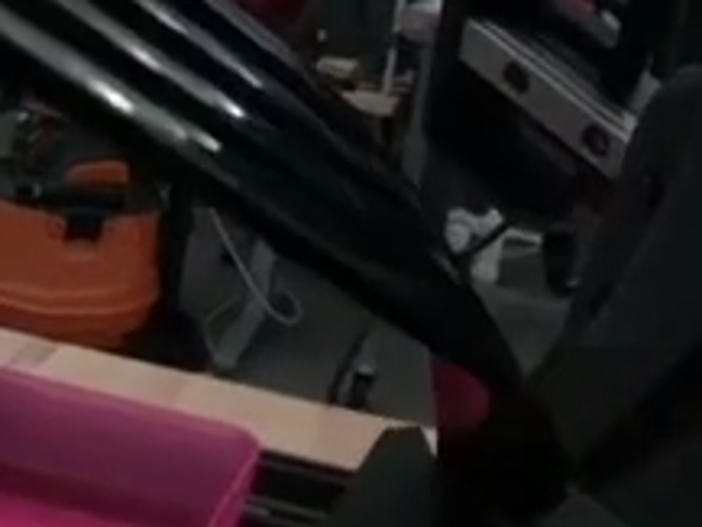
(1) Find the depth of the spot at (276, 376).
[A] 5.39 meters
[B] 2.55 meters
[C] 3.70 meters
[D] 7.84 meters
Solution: B
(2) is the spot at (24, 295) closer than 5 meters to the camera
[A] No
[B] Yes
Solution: B
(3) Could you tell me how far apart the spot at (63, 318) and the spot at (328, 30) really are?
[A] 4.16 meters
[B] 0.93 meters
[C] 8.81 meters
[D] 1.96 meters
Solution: B
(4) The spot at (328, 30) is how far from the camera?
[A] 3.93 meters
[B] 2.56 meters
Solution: B
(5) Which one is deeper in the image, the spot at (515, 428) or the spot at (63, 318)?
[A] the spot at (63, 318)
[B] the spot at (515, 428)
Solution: A
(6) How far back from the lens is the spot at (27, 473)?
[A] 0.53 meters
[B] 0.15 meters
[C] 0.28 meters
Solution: A
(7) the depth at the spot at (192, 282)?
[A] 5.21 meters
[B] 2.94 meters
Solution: B
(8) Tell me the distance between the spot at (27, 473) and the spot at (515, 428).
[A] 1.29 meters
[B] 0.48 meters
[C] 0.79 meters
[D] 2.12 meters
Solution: B
